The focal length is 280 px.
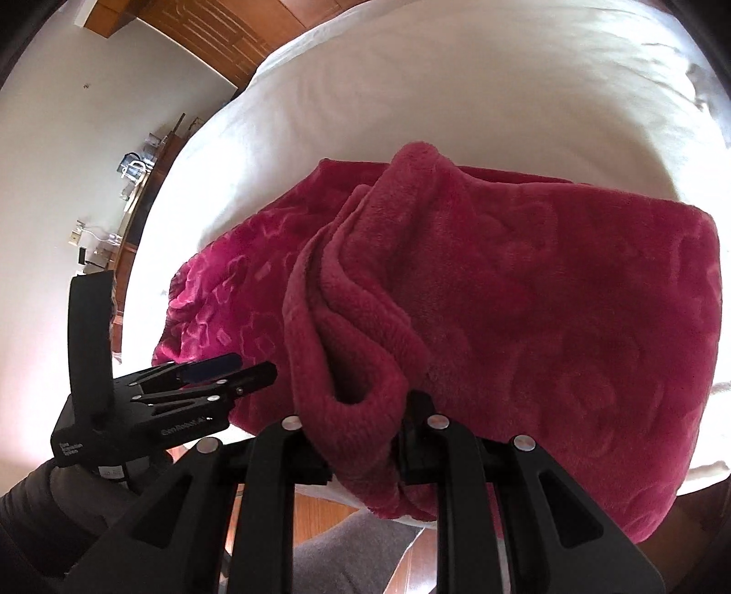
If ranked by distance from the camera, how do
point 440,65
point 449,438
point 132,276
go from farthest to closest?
1. point 132,276
2. point 440,65
3. point 449,438

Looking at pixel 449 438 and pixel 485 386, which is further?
pixel 485 386

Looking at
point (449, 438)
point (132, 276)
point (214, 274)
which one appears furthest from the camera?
point (132, 276)

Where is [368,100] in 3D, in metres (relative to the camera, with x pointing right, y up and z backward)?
(0.009, 0.237, -0.280)

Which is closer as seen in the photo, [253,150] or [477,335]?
[477,335]

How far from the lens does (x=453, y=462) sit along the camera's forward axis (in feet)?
0.206

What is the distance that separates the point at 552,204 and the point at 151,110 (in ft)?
10.824

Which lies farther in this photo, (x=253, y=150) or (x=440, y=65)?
(x=253, y=150)

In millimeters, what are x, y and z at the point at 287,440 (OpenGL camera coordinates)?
(-22, -41, -74)

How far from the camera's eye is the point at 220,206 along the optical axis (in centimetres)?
42.7

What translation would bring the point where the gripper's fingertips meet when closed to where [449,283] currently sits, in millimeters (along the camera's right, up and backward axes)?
(43, 45, -8)

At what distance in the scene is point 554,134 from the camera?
16.8cm

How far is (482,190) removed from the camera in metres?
0.150

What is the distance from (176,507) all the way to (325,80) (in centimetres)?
48.0

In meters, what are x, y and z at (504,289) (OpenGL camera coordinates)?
(0.072, 0.005, -0.130)

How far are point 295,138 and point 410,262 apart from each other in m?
0.306

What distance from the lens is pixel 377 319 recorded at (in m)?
0.098

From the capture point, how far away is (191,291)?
383 mm

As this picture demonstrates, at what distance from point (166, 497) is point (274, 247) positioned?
0.274 metres

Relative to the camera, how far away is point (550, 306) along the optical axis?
0.404 ft

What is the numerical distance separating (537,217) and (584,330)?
0.067 meters

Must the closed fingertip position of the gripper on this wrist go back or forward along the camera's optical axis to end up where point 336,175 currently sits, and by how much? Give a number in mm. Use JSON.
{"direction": "forward", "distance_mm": 134}

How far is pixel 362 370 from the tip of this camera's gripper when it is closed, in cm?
4.4

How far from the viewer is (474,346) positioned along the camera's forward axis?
0.436 ft

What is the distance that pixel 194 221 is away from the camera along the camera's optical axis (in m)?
0.492

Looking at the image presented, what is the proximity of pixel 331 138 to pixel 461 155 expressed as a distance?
165 mm

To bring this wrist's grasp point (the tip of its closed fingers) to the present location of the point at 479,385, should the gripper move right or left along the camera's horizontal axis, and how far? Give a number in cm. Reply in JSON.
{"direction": "right", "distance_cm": 5.8}
